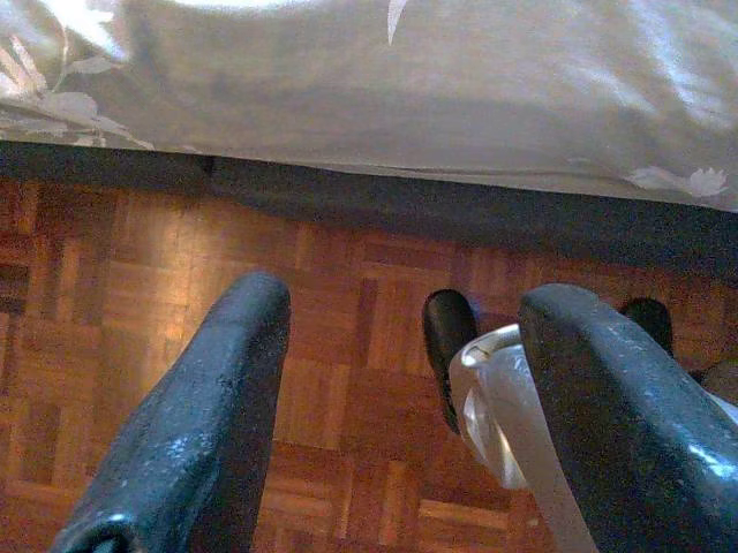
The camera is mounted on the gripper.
Input: Depth order question: does pixel (245, 393) come after the wood floor at (138, 265) going away from the camera? Answer yes or no.
Output: no
Input: What's the z-distance of pixel (172, 60) from the camera (cm)? Digits only.
Output: 25.1
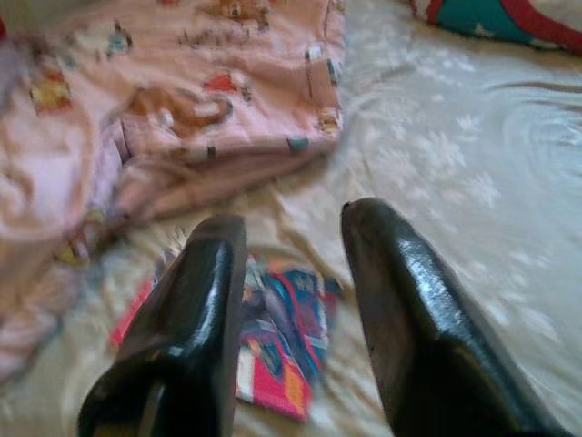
Input: Depth order question: does the book at (283, 345) come after pixel (235, 160) going away from the camera? Answer yes or no.
Output: no
Input: What's the z-distance of pixel (371, 116) from the camera (cm)? Digits only.
Output: 64.3
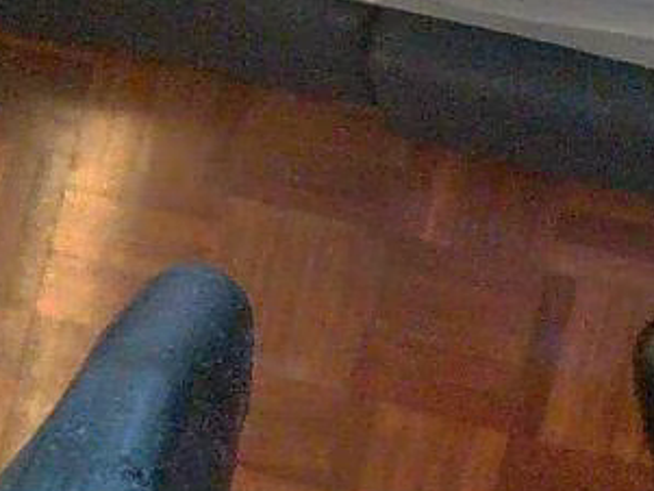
Input: What's the z-distance of the wooden floor at (361, 474) from the camera (cm)? Digits only.
Output: 67.8
